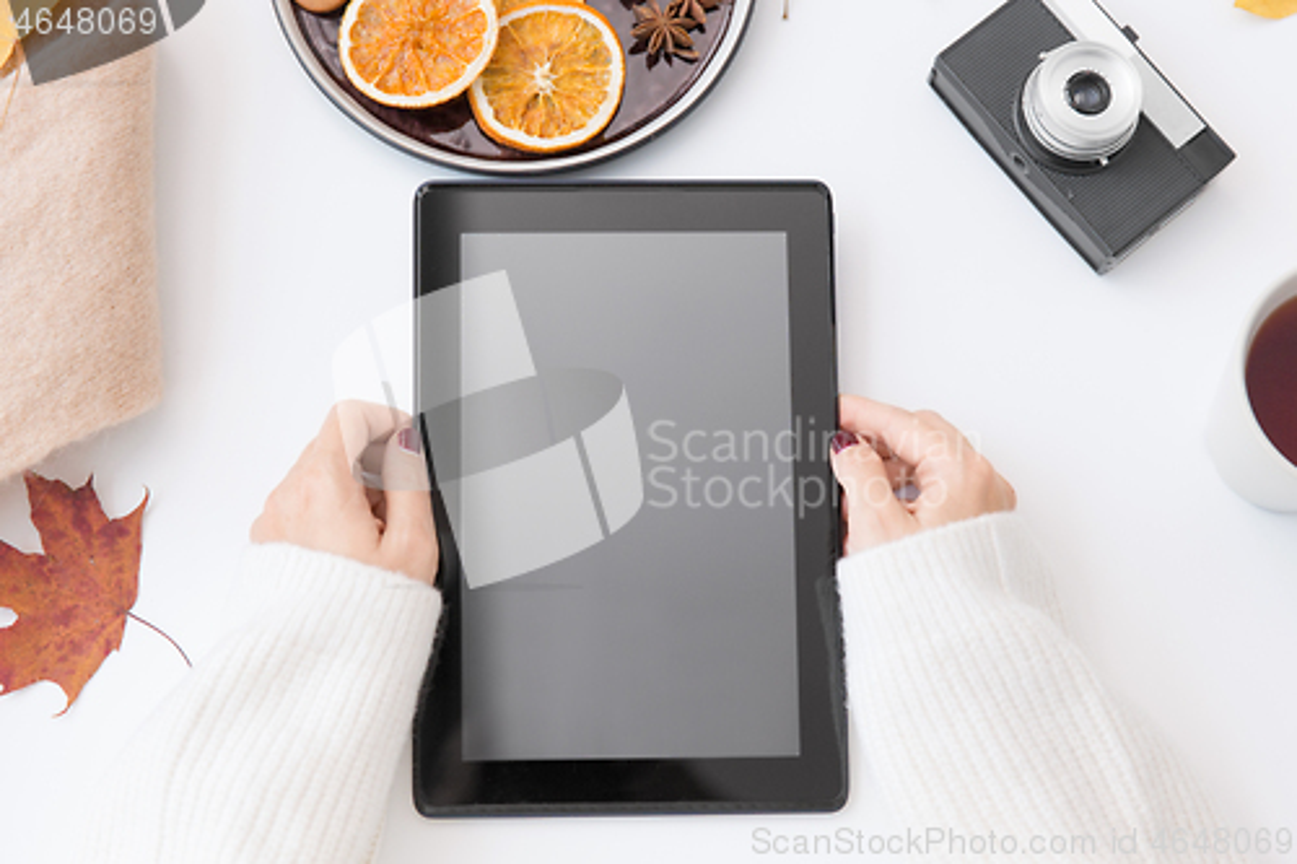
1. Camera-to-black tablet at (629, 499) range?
18.8 inches
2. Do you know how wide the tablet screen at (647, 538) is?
5.1 inches
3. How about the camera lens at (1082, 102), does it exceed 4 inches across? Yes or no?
no
